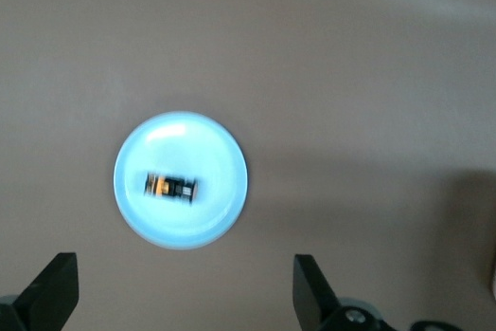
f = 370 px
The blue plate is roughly 18.7 centimetres across.
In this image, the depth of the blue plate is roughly 52.3 centimetres.
